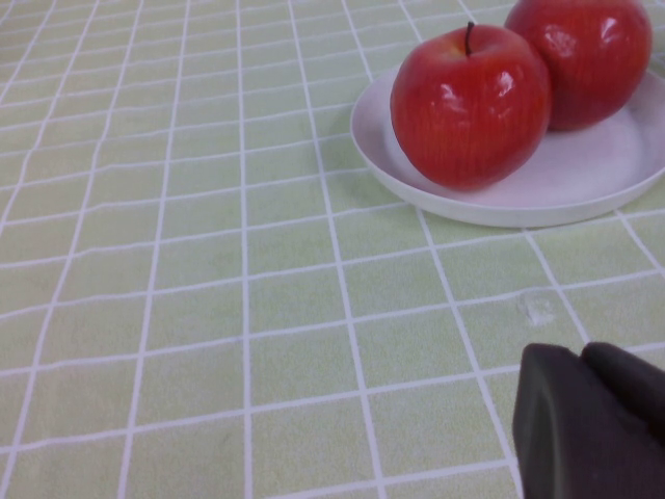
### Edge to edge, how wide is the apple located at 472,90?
8.1 cm.

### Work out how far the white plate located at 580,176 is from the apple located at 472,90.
9.3 cm.

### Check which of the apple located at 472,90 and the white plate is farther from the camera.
The white plate.

